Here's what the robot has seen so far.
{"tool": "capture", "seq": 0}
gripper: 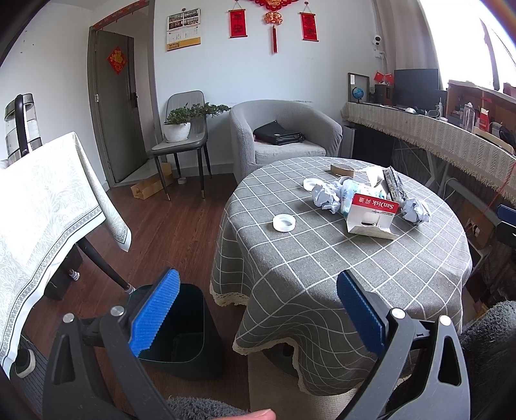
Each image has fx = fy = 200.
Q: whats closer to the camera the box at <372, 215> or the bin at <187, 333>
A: box
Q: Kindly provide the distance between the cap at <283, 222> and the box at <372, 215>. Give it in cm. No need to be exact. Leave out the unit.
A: 13
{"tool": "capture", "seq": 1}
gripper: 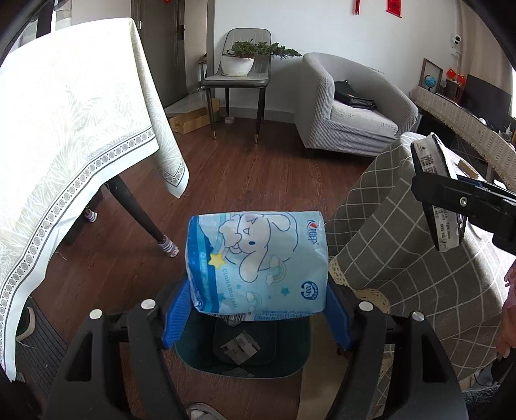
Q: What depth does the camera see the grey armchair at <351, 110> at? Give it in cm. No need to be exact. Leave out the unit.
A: 89
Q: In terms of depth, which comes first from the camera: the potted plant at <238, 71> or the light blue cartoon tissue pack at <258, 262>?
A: light blue cartoon tissue pack
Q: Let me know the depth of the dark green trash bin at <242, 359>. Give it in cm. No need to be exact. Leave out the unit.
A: 44
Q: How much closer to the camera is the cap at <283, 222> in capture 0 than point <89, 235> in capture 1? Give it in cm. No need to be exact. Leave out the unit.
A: 40
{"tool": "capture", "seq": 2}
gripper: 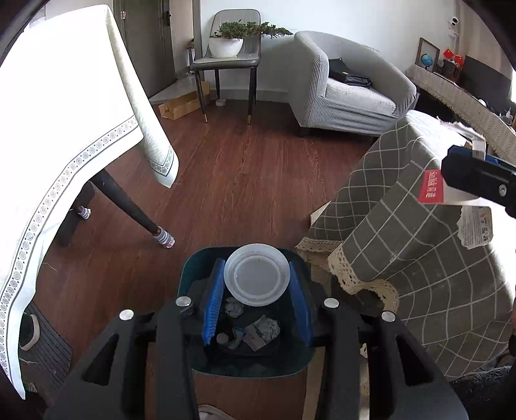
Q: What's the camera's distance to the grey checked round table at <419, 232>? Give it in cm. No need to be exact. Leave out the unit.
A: 15
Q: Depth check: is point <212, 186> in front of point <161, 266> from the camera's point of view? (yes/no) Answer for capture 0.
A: No.
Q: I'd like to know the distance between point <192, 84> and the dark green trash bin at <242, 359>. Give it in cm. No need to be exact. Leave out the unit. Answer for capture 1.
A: 308
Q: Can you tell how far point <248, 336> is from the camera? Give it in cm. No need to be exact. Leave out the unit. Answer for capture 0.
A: 25
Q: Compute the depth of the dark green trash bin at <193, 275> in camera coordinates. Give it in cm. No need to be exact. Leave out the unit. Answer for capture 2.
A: 35
